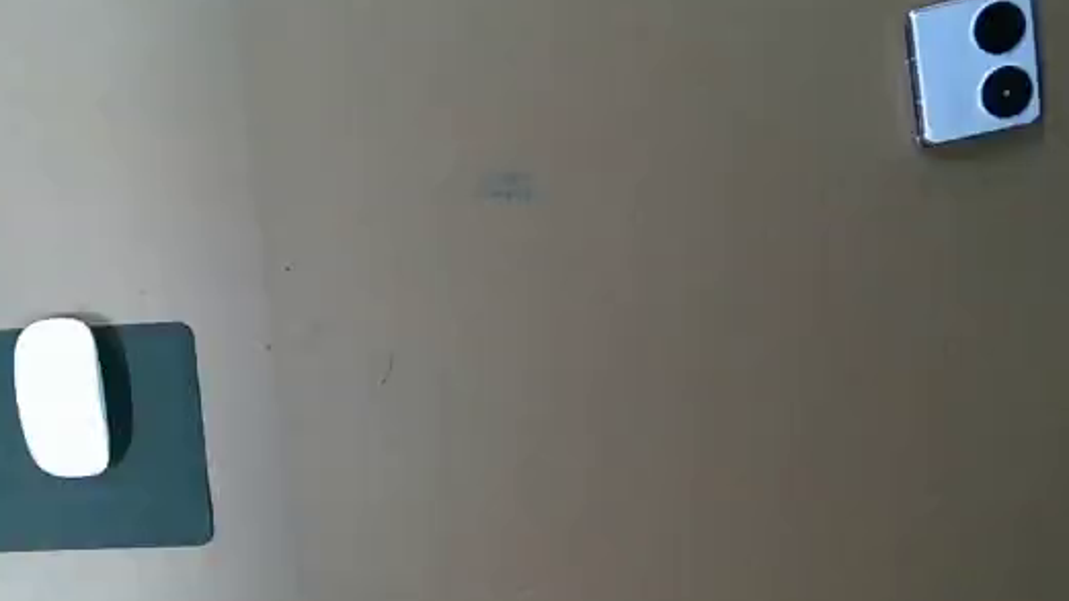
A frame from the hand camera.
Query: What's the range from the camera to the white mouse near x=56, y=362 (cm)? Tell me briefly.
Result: Approximately 55.0 cm.
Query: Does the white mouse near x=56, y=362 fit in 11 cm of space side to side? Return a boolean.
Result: true
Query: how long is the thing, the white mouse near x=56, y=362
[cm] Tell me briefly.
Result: 11.3 cm or so.
